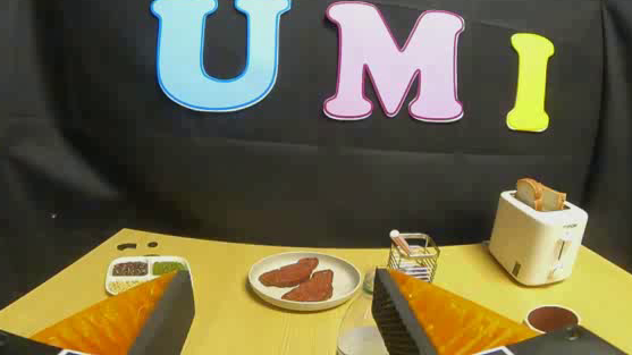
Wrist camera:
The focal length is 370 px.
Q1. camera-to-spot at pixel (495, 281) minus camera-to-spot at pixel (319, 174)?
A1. -7.7 in, approximately.

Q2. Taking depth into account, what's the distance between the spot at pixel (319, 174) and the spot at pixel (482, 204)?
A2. 17.9 in or so.

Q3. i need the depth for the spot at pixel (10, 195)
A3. Roughly 28.5 in.

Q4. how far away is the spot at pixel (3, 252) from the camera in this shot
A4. It's about 27.0 in away.

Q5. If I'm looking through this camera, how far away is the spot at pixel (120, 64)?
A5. Approximately 28.7 in.

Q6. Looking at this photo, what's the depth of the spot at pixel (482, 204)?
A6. Its depth is about 36.4 in.

